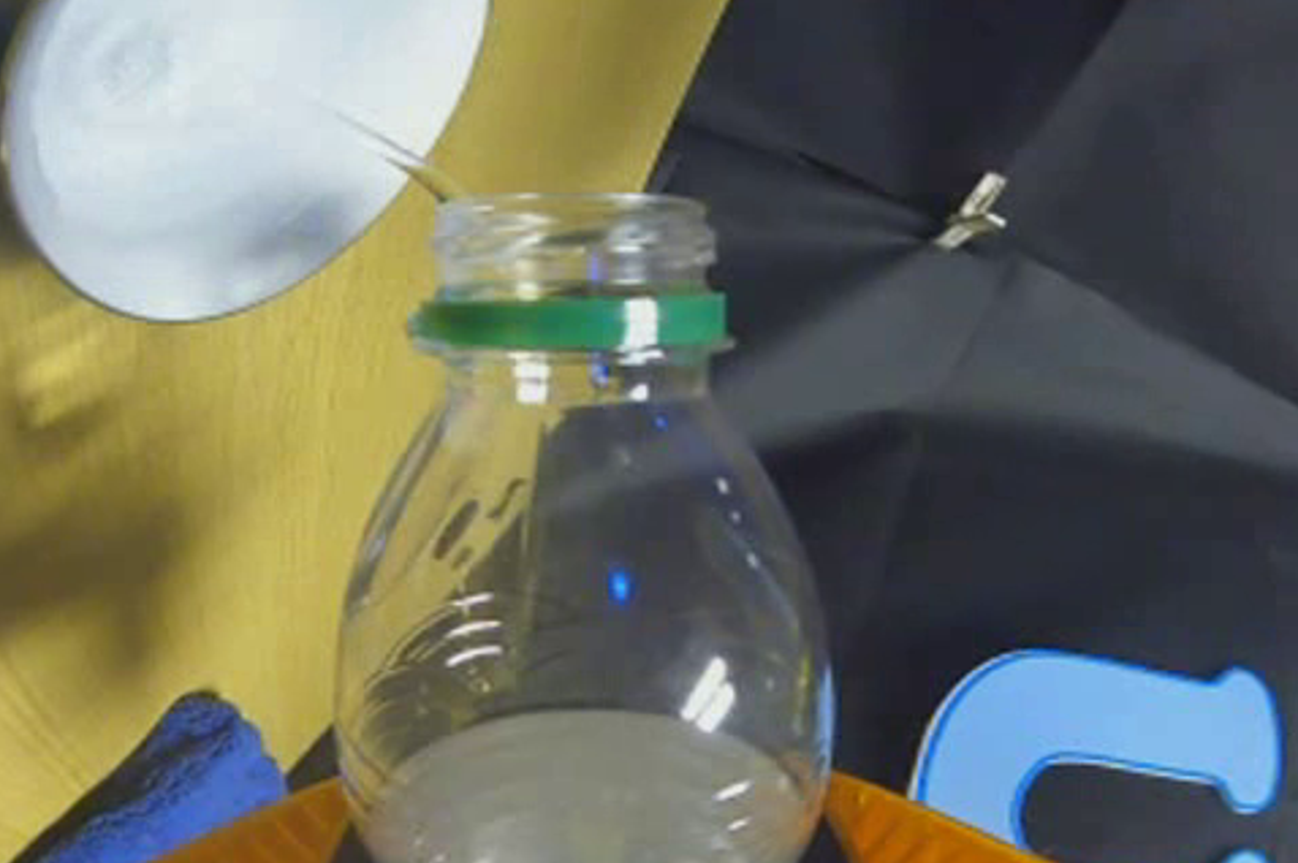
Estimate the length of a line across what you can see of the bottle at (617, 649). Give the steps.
True size ≈ 5.7 cm
Opposite edges: (343, 649), (824, 649)
Size in pixels = 824 - 343 = 481 px
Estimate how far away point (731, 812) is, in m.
0.099
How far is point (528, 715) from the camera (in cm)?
9.5
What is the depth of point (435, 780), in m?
0.099
